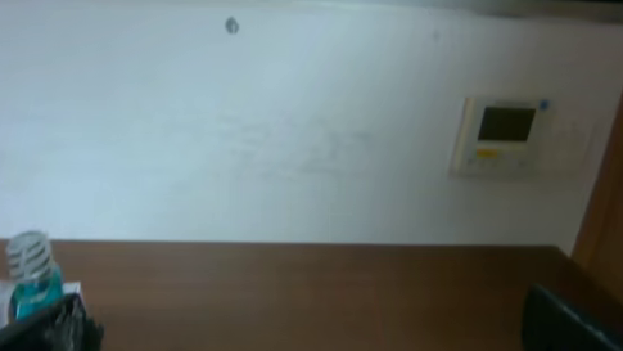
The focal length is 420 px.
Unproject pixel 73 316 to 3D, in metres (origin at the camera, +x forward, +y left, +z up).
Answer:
(0.085, 0.050, -0.030)

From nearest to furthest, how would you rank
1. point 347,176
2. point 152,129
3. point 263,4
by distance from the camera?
1. point 263,4
2. point 152,129
3. point 347,176

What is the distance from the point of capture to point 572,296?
624 millimetres

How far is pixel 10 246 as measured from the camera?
32.4 centimetres

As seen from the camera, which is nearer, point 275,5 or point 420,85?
point 275,5

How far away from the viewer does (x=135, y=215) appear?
24.94 inches

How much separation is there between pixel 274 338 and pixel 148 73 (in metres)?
0.377

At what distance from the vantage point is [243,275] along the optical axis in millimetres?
597

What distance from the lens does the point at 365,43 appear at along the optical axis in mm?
565

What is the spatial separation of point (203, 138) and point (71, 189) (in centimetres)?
21.6

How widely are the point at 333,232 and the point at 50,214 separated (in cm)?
44.2

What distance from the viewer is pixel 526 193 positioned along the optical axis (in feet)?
2.292

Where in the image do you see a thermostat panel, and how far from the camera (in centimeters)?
[508, 136], 64.3 centimeters

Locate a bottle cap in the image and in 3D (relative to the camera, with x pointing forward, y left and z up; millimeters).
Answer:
[27, 274], at (330, 234, -82)

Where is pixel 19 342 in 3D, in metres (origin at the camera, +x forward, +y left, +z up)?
(0.069, 0.050, -0.029)

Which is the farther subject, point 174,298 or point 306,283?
point 306,283

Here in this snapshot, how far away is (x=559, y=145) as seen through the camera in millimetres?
664

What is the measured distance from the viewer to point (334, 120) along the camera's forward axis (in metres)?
0.606

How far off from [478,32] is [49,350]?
0.617 m
